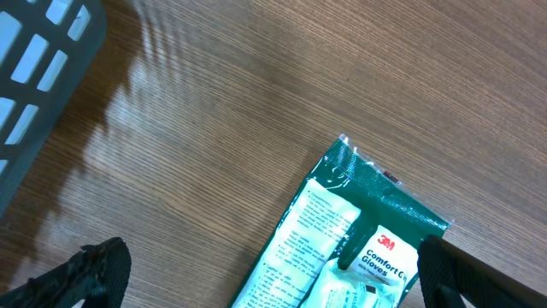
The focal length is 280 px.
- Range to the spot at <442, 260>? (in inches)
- Around 3.1in
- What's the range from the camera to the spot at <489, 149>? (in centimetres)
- Around 27.3cm
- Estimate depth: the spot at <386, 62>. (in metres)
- Around 0.259m
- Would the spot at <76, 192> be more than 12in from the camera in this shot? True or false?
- False
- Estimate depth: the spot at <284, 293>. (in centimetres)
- Around 22.4cm
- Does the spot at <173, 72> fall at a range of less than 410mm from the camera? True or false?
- True
